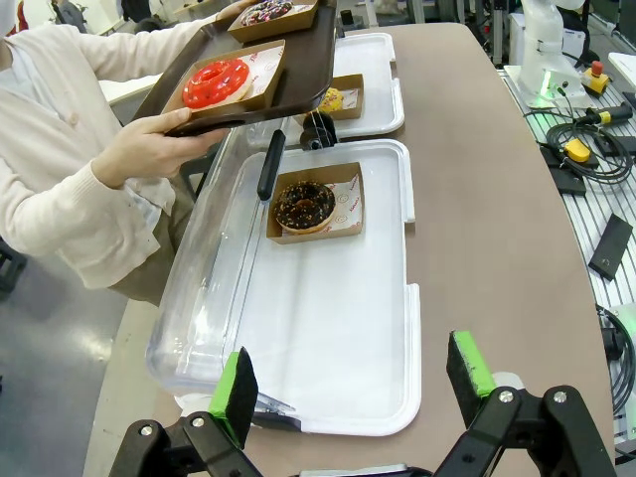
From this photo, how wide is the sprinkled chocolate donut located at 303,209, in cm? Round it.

roughly 9 cm

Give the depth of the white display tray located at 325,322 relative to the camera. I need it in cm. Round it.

roughly 45 cm

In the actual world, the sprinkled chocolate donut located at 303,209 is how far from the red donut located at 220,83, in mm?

roughly 222 mm

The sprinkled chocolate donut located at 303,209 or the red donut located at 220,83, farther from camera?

the sprinkled chocolate donut

